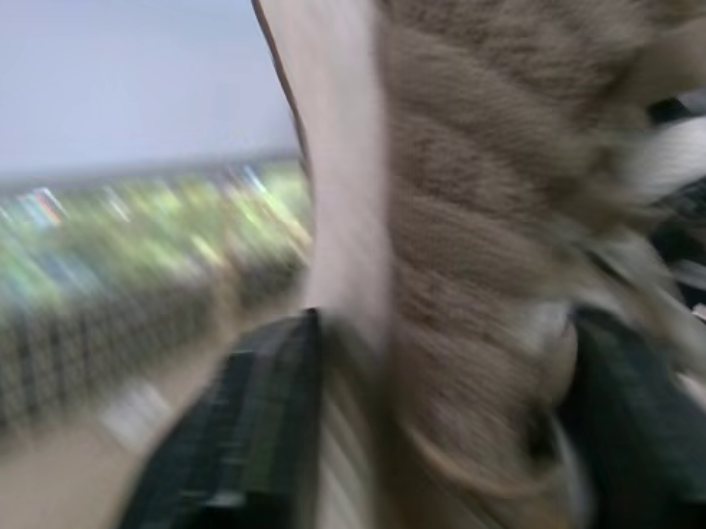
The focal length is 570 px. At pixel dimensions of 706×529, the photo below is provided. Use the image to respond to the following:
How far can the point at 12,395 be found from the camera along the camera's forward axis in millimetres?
408

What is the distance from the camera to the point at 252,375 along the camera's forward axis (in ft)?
0.232

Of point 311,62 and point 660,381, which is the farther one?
point 311,62

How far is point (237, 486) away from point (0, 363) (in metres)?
0.434

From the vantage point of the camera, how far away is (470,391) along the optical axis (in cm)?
7.2

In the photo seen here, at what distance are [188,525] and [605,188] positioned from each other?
6.6 centimetres

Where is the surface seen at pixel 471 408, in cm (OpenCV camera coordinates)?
(1.5, 1.9, 7.2)

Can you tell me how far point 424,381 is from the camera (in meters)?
0.076

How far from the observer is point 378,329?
0.273 ft

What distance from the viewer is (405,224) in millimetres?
76

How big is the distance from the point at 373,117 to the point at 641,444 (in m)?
0.054

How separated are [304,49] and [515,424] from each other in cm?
6.8

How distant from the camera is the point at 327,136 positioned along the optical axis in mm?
92

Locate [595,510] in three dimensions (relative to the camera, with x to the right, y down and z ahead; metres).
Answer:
(0.030, 0.030, 0.068)

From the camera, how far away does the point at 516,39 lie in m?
0.072

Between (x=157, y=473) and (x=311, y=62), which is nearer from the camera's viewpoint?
(x=157, y=473)

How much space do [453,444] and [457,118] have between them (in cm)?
4.2

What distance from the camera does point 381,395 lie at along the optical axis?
0.273ft

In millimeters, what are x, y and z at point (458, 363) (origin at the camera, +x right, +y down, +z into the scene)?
(14, 13, 72)

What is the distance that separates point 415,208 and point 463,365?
0.070ft
